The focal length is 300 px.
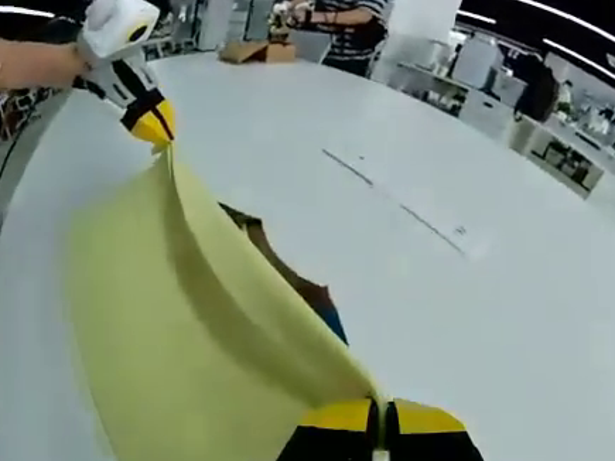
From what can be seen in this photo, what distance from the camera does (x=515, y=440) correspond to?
0.14 metres

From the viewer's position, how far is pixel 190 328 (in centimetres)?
18.0

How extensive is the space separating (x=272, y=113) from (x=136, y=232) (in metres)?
0.45

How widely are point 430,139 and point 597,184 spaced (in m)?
1.68

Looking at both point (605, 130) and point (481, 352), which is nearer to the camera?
point (481, 352)

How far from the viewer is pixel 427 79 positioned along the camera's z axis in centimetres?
247.3

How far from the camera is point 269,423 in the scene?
0.14 meters

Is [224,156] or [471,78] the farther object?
[471,78]

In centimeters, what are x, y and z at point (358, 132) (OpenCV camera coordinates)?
(9.5, -19.8, 57.4)

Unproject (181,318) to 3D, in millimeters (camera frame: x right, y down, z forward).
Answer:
(-88, 56, 185)

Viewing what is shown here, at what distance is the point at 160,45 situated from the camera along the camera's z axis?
4.19 m

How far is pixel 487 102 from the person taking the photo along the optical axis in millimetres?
1768

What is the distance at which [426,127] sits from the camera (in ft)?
2.22

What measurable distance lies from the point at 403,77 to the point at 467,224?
8.554 ft

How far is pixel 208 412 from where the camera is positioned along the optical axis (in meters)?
0.14

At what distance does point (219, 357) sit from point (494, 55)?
2455 mm

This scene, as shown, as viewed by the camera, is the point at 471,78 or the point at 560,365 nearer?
the point at 560,365
